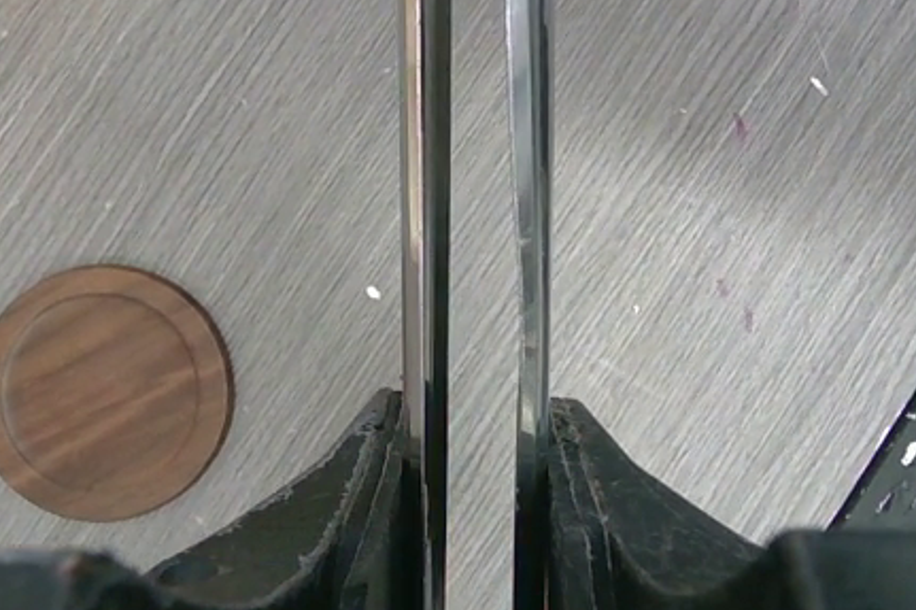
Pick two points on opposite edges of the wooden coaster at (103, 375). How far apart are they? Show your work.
True size ≈ 8.8 cm
Opposite edges: (100, 266), (100, 519)
Size in pixels = 519 − 266 = 253 px
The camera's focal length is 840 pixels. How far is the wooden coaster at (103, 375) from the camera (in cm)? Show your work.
Distance from the camera = focal length × true size / size in pixels = 840 × 8.8 / 253 = 29.2 cm
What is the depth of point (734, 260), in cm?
31.3
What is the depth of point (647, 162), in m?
0.312
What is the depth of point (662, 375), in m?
0.310
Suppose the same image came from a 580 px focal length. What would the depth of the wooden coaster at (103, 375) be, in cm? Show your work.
Distance from the camera = focal length × true size / size in pixels = 580 × 8.8 / 253 = 20.2 cm
